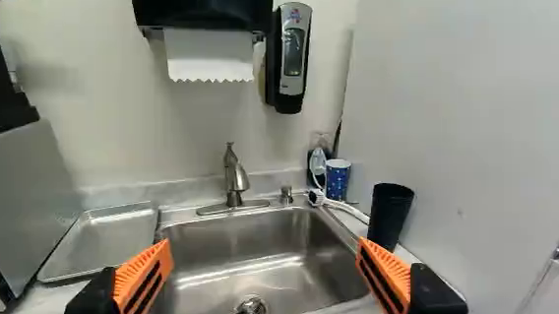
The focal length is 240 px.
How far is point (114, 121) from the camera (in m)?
0.722
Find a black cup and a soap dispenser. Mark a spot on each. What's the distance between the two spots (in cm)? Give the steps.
Black cup: at (391, 216), depth: about 56.8 cm
Soap dispenser: at (291, 57), depth: about 69.6 cm
Offset across the image: about 50.8 cm
Depth offset = 69.6 - 56.8 = 12.8 cm
Total distance = sqrt(offset across the image^2 + depth offset^2) = sqrt(50.8^2 + 12.8^2) = 52.4 cm
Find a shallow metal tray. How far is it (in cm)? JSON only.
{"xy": [100, 243], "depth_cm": 67.7}
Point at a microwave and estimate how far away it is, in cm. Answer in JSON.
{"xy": [12, 205], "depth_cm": 44.1}
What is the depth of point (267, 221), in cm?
83.6
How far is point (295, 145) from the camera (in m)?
0.924
